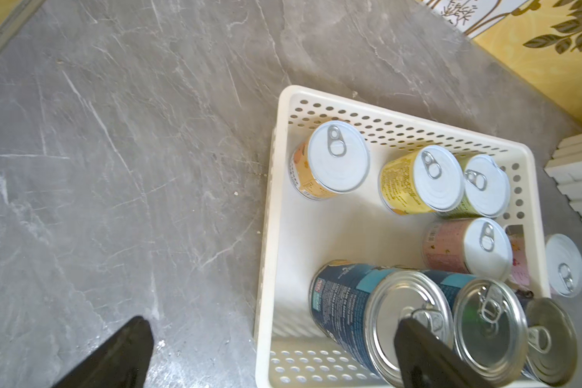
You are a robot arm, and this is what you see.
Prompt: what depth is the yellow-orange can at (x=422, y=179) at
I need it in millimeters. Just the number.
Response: 302

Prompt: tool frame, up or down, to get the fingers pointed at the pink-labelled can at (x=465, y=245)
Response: down

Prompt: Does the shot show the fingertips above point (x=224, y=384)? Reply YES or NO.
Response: YES

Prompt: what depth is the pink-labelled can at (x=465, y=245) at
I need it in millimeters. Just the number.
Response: 304

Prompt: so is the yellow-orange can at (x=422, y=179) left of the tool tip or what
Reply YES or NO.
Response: NO

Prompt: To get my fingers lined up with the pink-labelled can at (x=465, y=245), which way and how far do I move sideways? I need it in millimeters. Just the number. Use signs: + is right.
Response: 233

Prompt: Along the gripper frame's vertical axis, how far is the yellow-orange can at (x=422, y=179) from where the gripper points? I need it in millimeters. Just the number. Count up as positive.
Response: -42

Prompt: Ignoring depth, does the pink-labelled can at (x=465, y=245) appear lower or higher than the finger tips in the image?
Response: higher

